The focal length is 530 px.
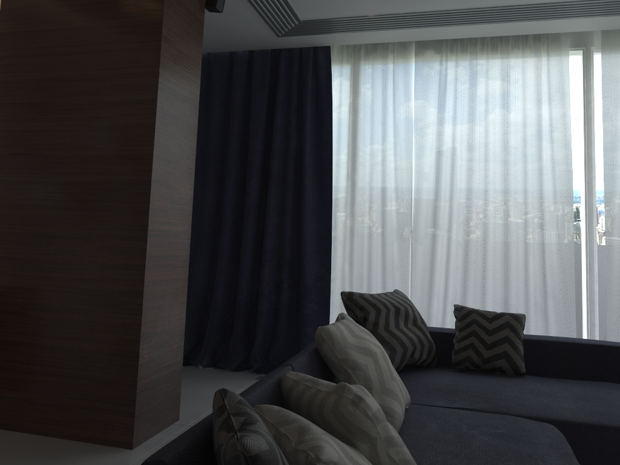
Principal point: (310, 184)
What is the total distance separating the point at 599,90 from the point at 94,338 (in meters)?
3.74

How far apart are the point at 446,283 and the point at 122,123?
248 cm

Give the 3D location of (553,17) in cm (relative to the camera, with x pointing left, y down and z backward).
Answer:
(-161, -111, -354)

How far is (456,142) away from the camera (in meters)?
3.99

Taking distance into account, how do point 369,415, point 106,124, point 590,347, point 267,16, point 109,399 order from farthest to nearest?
point 267,16
point 590,347
point 106,124
point 109,399
point 369,415

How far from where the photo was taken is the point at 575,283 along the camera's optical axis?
3.77 m

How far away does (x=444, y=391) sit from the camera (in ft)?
8.47

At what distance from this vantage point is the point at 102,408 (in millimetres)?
2597

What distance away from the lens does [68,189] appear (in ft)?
9.15

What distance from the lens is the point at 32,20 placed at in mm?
2974

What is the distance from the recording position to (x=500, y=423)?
2164mm

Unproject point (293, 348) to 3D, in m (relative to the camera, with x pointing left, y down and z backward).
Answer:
(0.13, 1.26, -4.11)

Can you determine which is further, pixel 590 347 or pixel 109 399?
pixel 590 347

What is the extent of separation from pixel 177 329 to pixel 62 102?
1.38m

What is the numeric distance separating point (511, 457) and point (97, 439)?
1.91 metres

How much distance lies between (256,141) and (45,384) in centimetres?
226

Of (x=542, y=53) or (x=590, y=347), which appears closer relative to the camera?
(x=590, y=347)

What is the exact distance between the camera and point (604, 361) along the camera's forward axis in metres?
3.00

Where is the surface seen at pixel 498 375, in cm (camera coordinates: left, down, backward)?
(-103, 104, -292)

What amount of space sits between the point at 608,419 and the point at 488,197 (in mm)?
1836

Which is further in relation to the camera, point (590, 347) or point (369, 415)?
point (590, 347)

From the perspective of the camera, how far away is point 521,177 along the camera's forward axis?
3843 mm

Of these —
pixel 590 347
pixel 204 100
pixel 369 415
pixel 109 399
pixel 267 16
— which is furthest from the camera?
pixel 204 100
